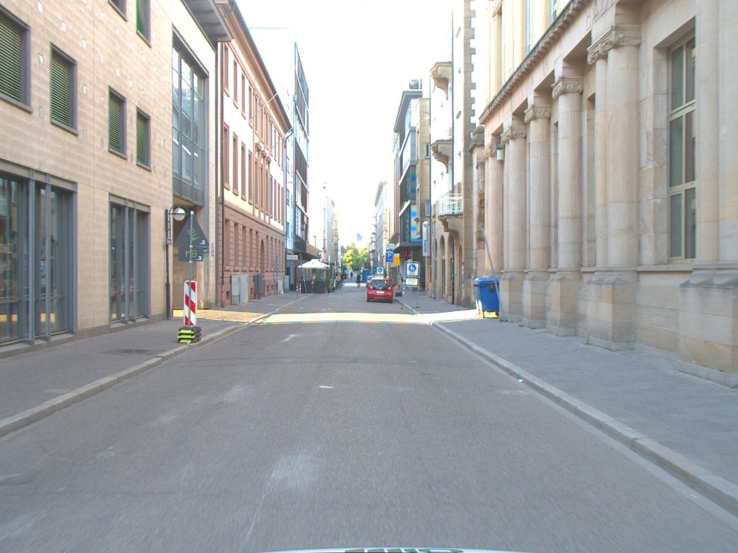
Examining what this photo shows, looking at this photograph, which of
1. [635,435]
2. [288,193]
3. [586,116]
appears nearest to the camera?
[635,435]

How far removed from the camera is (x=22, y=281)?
47.3ft

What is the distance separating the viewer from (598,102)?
15.2 meters

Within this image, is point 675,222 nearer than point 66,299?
Yes

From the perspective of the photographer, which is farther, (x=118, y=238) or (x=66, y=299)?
(x=118, y=238)

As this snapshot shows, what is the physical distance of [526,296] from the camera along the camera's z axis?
21579mm

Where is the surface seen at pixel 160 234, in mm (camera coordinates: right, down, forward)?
(-6628, -1259, 23587)

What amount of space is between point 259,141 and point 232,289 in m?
14.2

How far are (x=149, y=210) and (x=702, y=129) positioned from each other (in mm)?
16456

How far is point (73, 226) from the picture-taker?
16.7 meters

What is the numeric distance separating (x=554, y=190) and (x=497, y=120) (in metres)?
6.46

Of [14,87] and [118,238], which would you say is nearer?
[14,87]

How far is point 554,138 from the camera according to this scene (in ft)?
68.2

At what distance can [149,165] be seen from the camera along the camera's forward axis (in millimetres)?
22738

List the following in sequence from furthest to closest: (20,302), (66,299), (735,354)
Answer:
(66,299) → (20,302) → (735,354)

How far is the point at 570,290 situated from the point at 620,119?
4767mm

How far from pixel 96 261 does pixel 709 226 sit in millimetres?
13486

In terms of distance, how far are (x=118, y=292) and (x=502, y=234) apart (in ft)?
45.8

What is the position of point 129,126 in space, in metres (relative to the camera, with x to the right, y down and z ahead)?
(-6.61, -3.94, 20.46)

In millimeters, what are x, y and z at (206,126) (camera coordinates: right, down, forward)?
(-6913, -6091, 31700)

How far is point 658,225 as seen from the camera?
13700 millimetres

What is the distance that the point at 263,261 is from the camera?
50.6m

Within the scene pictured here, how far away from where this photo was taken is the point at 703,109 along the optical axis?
10.7m
